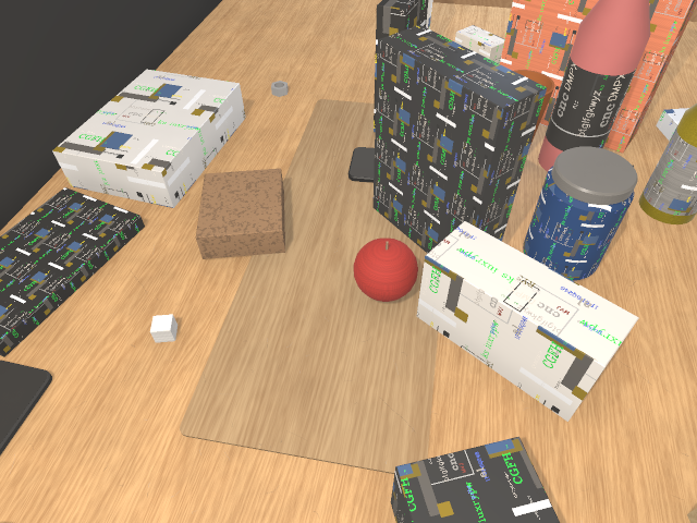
more remote of the cube near [163, 328] and point [561, 328]: The cube near [163, 328]
camera depth of point [554, 130]: 673 mm
farther from lens, the box near [521, 317] or point [181, 280]: Point [181, 280]
closer to viewer point [543, 342] vs point [422, 477]: Point [422, 477]
measured depth of point [516, 461]: 366 mm
estimated depth of point [386, 14]: 645 mm
